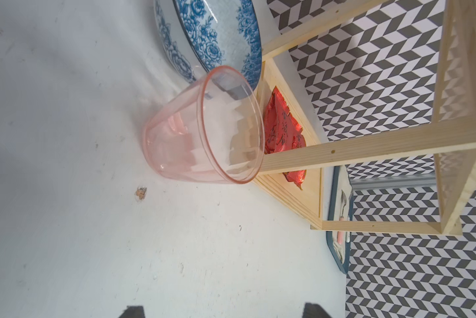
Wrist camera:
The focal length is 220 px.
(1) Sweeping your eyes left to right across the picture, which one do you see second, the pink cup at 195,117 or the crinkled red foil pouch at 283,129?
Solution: The crinkled red foil pouch.
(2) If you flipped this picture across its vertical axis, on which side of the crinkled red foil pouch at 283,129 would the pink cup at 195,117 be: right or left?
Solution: Right.
